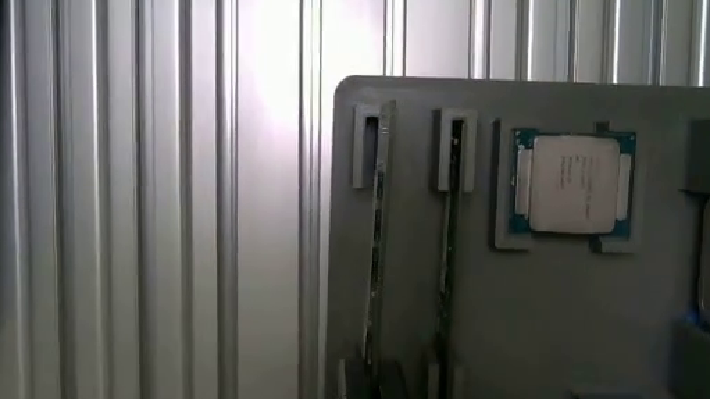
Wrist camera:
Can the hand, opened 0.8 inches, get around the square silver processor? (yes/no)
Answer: no
